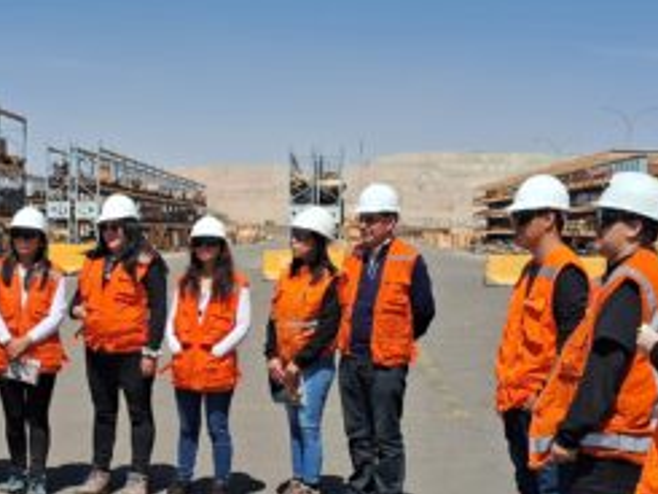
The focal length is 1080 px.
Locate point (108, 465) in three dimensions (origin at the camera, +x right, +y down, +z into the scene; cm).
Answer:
(-140, 139, 673)

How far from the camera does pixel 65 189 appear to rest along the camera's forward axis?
48.7 meters

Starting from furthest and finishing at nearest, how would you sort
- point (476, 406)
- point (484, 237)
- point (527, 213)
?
point (484, 237) > point (476, 406) > point (527, 213)

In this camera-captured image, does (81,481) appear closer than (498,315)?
Yes

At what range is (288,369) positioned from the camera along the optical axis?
20.7 feet

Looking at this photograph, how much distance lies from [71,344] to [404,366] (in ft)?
33.4

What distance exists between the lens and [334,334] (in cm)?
628

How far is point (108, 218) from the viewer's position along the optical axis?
21.6 feet

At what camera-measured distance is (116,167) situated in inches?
2145

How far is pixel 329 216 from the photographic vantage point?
20.5 feet

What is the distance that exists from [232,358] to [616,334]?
10.1 feet

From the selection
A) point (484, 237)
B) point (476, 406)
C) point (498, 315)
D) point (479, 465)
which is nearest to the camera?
point (479, 465)

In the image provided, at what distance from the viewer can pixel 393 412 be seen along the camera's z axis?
236 inches

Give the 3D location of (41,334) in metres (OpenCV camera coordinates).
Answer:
(-1.73, 0.52, 6.35)

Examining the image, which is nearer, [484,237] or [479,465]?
[479,465]

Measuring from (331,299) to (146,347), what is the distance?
1.21 m

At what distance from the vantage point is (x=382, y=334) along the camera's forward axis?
5971 millimetres

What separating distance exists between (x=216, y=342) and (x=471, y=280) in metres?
30.8

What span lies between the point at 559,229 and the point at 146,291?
8.65ft

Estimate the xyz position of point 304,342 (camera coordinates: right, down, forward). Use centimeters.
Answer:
(-15, 55, 625)

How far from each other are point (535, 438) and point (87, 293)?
318cm

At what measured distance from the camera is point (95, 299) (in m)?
6.46
